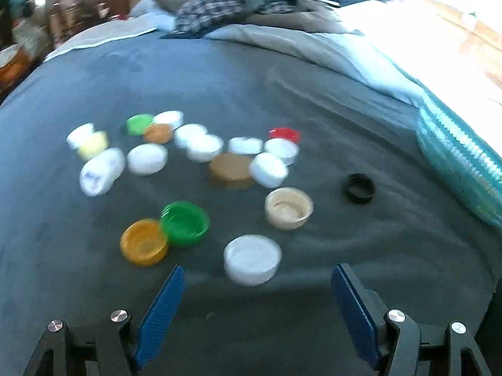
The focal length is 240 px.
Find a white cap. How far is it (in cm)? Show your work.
Location: (252, 260)
Opposite edges: (223, 260), (280, 260)
Size in pixels = 280 - 223 = 57 px
Physical size ≈ 3.5 cm
Distance = focal length * physical size / size in pixels = 240 * 3.5 / 57 = 14.7 cm
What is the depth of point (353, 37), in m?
0.557
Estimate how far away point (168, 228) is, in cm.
14.5
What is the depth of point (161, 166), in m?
0.191
